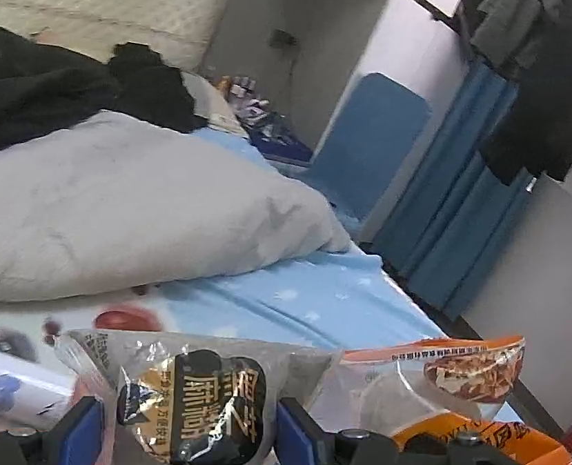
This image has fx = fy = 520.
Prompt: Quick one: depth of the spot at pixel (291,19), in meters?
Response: 2.226 m

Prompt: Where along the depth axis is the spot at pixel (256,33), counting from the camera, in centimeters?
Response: 217.9 cm

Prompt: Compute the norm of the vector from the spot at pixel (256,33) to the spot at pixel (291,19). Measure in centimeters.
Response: 18.6 cm

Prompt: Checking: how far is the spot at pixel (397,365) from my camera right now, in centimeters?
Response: 22.6 cm

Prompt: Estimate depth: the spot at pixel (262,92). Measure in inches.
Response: 90.4 in

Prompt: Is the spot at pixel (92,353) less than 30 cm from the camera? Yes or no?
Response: yes

